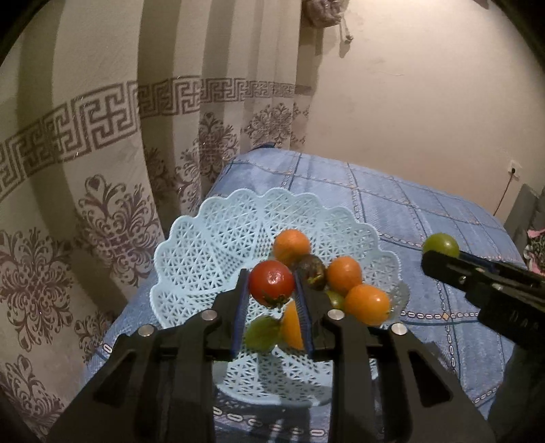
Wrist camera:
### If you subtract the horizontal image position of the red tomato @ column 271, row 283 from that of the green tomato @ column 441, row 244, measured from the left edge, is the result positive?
Yes

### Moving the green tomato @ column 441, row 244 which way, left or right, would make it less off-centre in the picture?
Left

